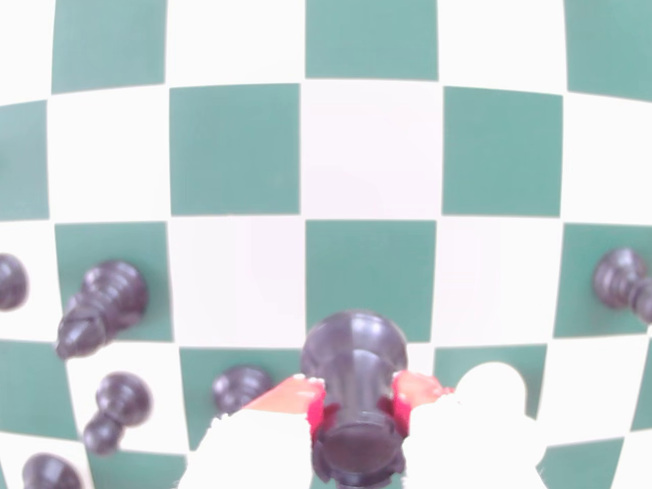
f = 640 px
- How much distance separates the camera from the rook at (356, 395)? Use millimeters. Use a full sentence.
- In camera coordinates, the rook at (356, 395) has a depth of 102 millimeters.
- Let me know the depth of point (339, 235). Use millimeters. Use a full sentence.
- The range from the camera to point (339, 235) is 173 millimeters.
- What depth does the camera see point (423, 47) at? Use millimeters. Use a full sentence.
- In this image, the depth of point (423, 47) is roughly 162 millimeters.
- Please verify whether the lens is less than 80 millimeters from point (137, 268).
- No
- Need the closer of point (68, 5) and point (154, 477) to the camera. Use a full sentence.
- Of point (68, 5) and point (154, 477), the one in front from the camera's view is point (68, 5).
